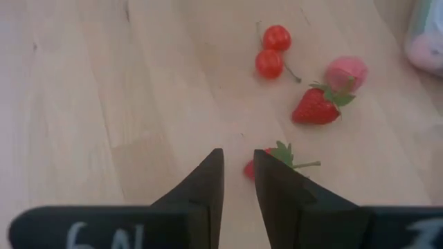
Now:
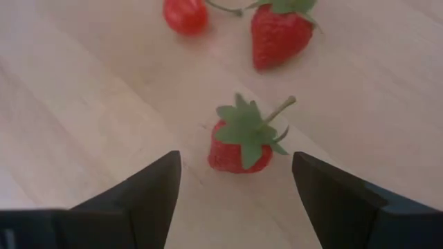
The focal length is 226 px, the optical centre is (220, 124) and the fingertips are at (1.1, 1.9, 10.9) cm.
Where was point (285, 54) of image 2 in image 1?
[315, 121]
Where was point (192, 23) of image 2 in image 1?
[271, 72]
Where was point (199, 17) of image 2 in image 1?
[277, 72]
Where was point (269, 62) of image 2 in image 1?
[303, 119]
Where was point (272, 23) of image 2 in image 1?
[318, 101]
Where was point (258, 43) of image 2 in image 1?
[303, 106]
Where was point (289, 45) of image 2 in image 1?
[320, 118]
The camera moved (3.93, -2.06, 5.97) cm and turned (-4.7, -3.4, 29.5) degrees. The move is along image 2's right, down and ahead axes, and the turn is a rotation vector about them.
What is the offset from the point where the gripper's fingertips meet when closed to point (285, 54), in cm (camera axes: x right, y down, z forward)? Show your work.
In image 1: (315, 121)
Lens distortion: small
Corrected for the turn = (315, 121) rotated by (4.7, 3.4, -29.5) degrees = (313, 51)
Shift in x = 313 − 285 = 28 px
Pixels from centre = 313 − 220 = 93 px
Depth = (focal length × move right − pixels from centre × move ahead) ÷ shift = (226 × 3.93 − 93 × 5.97) ÷ 28 = (888.18 − 555.21) ÷ 28 = 332.97 ÷ 28 = 11.9 cm
Right of the camera = (x − centre x) × depth ÷ focal length = (285 − 220) × 11.9 ÷ 226 = 3.4 cm
Down from the camera = (y − centre y) × depth ÷ focal length = (54 − 124) × 11.9 ÷ 226 = -3.7 cm
From the fingertips = (right, down, depth) − fingertips = (3.4, -3.7, 11.9) − (1.1, 1.9, 10.9) = (2.3, -5.6, 1.0) cm
Is that point where the fingertips would close? no
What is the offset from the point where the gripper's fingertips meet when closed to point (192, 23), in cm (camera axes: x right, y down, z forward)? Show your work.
In image 1: (271, 72)
Lens distortion: small
Corrected for the turn = (271, 72) rotated by (4.7, 3.4, -29.5) degrees = (248, 29)
Shift in x = 248 − 192 = 56 px
Pixels from centre = 248 − 220 = 28 px
Depth = (focal length × move right − pixels from centre × move ahead) ÷ shift = (226 × 3.93 − 28 × 5.97) ÷ 56 = (888.18 − 167.16) ÷ 56 = 721.02 ÷ 56 = 12.9 cm
Right of the camera = (x − centre x) × depth ÷ focal length = (192 − 220) × 12.9 ÷ 226 = -1.6 cm
Down from the camera = (y − centre y) × depth ÷ focal length = (23 − 124) × 12.9 ÷ 226 = -5.8 cm
From the fingertips = (right, down, depth) − fingertips = (-1.6, -5.8, 12.9) − (1.1, 1.9, 10.9) = (-2.7, -7.7, 2.0) cm
Is that point where the fingertips would close? no
